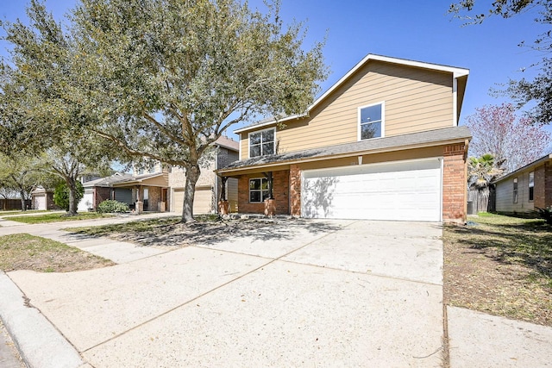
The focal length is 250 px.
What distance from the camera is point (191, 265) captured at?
4.66m

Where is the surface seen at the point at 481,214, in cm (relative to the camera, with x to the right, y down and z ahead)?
(1295, 190, 1545)

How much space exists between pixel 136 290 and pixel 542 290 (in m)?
5.41

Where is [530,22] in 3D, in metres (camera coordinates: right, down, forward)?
(6.78, -4.29, 6.53)

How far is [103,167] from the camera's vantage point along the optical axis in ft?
45.0

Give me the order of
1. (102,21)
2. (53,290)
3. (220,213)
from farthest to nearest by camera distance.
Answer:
1. (220,213)
2. (102,21)
3. (53,290)

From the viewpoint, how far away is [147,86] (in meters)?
6.21

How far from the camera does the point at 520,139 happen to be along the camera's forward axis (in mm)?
22281

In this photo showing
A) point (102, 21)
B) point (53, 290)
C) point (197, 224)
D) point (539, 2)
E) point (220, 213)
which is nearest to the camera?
point (53, 290)

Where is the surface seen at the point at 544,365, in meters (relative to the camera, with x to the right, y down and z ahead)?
(2.02, 1.37, 1.84)

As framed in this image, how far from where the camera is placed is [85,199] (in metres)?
25.5

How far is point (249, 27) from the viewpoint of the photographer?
8492 mm

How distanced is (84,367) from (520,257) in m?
6.63

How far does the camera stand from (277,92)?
795 cm

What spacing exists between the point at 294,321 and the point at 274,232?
5.35 metres

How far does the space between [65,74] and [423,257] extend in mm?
10875

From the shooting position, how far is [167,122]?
10.9 meters

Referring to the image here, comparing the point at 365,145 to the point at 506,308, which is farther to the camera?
the point at 365,145

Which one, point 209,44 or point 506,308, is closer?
point 506,308

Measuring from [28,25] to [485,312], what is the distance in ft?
43.6

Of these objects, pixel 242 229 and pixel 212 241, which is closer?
pixel 212 241

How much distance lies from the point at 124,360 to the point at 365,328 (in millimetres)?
2185

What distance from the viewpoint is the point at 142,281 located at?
12.8ft
